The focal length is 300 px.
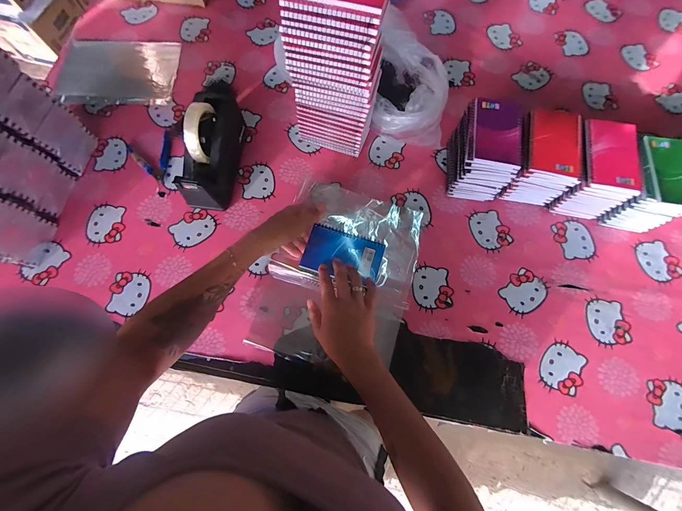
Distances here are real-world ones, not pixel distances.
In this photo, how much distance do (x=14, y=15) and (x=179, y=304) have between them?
2.19 meters

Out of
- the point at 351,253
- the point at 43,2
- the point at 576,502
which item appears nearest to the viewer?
the point at 351,253

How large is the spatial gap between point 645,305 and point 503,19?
73.7 centimetres

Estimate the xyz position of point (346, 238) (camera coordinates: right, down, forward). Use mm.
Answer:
(10, -30, 530)

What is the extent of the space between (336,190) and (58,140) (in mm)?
529

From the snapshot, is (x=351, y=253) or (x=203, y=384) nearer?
(x=351, y=253)

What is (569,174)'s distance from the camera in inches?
20.51

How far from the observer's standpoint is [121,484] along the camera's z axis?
193 millimetres

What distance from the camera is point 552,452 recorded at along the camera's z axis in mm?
1327

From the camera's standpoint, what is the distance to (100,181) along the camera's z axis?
0.63 metres

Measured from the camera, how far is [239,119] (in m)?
0.62

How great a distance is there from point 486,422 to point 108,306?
69.3cm

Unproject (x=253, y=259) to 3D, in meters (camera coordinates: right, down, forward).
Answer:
(-0.133, 0.006, 0.462)

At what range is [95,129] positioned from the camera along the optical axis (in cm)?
65.5

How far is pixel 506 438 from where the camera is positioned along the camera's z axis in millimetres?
1318

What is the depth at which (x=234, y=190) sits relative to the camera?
0.62 metres

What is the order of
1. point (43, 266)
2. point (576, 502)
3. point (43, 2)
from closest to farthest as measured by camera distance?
point (43, 266)
point (576, 502)
point (43, 2)

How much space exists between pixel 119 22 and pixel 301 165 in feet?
2.06

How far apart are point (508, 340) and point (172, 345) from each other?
1.765ft

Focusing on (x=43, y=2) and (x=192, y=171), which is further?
(x=43, y=2)

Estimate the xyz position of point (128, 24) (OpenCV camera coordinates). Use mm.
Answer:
(-536, -585, 769)

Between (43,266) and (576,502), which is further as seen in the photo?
(576,502)

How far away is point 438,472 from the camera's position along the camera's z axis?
349 mm
